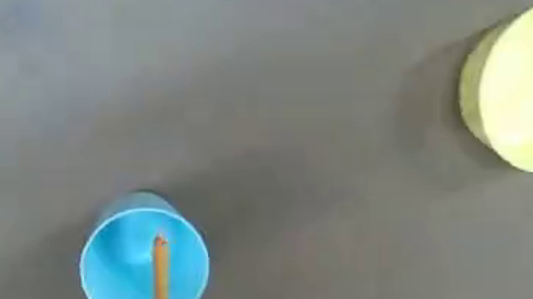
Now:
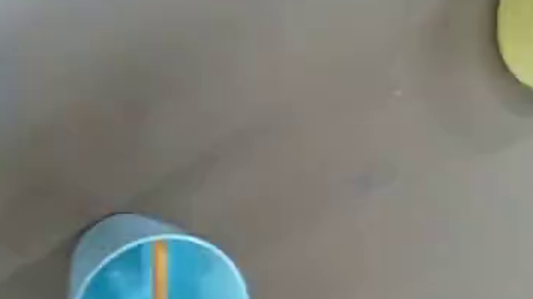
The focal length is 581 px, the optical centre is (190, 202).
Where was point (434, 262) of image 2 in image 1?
[397, 282]
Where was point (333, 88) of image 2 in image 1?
[316, 127]
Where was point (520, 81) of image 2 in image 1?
[477, 139]
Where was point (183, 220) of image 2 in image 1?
[189, 211]
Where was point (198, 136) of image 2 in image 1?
[207, 149]
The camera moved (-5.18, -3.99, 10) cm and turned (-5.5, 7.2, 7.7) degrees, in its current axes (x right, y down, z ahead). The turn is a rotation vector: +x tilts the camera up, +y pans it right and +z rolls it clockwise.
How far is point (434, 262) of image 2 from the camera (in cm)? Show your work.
Match in image 1: (397, 282)
Lens distortion: small
With the camera's turn undone = (397, 282) rotated by (5.5, -7.2, -7.7) degrees = (322, 202)
Disparity in x = 322 - 434 = -112 px
Pixels from centre = 322 - 190 = 132 px
Depth = (focal length * move right - pixels from centre * move ahead) / disparity = (581 * (-5.18) - 132 * 10) / (-112) = (-3009.58 - 1320) / (-112) = -4329.58 / (-112) = 38.7 cm
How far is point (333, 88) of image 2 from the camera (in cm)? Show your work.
Match in image 1: (316, 127)
Lens distortion: small
With the camera's turn undone = (316, 127) rotated by (5.5, -7.2, -7.7) degrees = (228, 60)
Disparity in x = 228 - 333 = -105 px
Pixels from centre = 228 - 190 = 38 px
Depth = (focal length * move right - pixels from centre * move ahead) / disparity = (581 * (-5.18) - 38 * 10) / (-105) = (-3009.58 - 380) / (-105) = -3389.58 / (-105) = 32.3 cm
